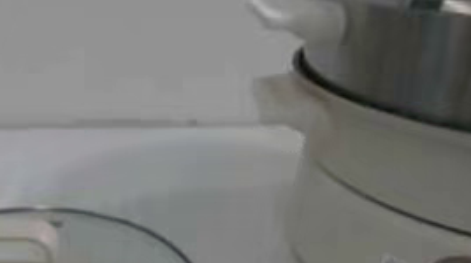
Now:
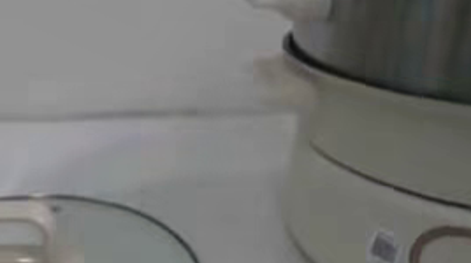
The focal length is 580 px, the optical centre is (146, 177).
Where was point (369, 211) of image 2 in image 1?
[380, 237]
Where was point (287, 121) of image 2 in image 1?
[294, 137]
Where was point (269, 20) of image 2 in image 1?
[280, 37]
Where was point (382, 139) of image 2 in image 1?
[395, 165]
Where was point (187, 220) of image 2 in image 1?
[191, 236]
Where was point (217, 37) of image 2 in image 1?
[222, 48]
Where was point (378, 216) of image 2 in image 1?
[389, 243]
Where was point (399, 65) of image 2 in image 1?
[415, 92]
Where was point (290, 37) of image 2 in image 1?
[301, 55]
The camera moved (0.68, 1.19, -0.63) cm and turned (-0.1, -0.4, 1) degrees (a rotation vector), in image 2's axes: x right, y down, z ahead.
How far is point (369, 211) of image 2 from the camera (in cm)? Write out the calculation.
Same point in image 1: (380, 237)
Lens distortion: small
Corrected for the turn = (380, 237) rotated by (0.1, 0.4, -1) degrees = (386, 232)
Disparity in y = 232 - 211 = 21 px
Pixels from centre = 232 - 177 = 55 px
Depth = (focal length * move down - pixels from centre * move ahead) / disparity = (580 * 1.19 - 55 * (-0.63)) / 21 = (690.2 - (-34.65)) / 21 = 724.85 / 21 = 34.5 cm
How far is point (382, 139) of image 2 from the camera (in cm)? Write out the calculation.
Same point in image 1: (395, 165)
Lens distortion: small
Corrected for the turn = (395, 165) rotated by (0.1, 0.4, -1) degrees = (400, 160)
Disparity in y = 160 - 139 = 21 px
Pixels from centre = 160 - 177 = -17 px
Depth = (focal length * move down - pixels from centre * move ahead) / disparity = (580 * 1.19 - (-17) * (-0.63)) / 21 = (690.2 - 10.71) / 21 = 679.49 / 21 = 32.4 cm
